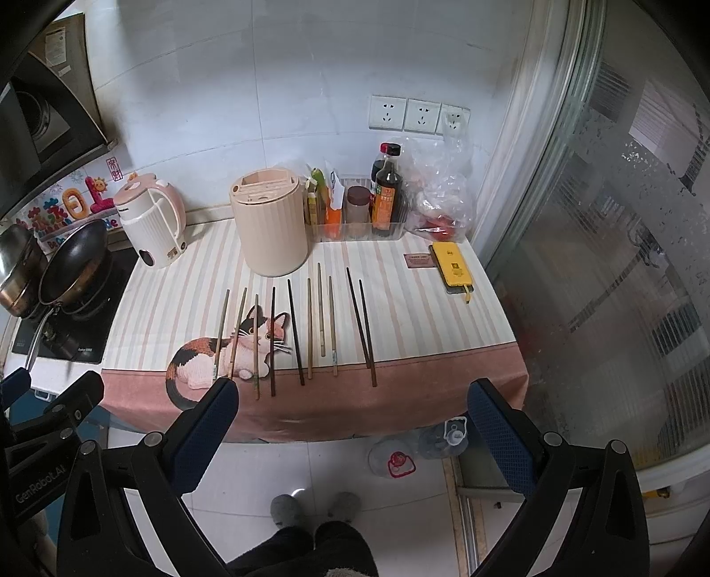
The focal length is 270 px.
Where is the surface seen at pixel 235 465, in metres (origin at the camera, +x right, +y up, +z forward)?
(-0.509, -0.709, 0.938)

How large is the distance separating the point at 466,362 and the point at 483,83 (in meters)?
0.670

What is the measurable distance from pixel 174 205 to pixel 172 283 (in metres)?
0.190

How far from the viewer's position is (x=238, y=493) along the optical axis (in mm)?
865

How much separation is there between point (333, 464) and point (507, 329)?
0.865 m

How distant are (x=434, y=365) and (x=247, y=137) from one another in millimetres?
662

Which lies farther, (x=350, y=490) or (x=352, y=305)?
(x=350, y=490)

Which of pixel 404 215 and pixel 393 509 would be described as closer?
pixel 404 215

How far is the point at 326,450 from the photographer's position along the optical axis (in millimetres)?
1019

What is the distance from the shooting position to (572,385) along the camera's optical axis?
1.582ft

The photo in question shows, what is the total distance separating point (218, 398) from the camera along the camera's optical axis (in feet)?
0.297

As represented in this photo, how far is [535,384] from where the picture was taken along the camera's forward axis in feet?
2.018

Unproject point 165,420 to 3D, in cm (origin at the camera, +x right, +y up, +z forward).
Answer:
(-39.1, -25.2, 42.8)

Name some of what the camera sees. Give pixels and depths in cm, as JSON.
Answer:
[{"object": "yellow phone", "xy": [453, 266], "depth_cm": 62.3}, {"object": "cream ribbed utensil holder", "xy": [270, 221], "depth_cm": 47.4}, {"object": "striped cat-print cloth", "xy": [178, 293], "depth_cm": 55.3}, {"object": "plastic bag", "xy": [437, 195], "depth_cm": 59.4}]

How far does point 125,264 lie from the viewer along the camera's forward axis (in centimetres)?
59.3

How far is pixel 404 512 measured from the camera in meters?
0.868

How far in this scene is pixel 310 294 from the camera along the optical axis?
1.888ft
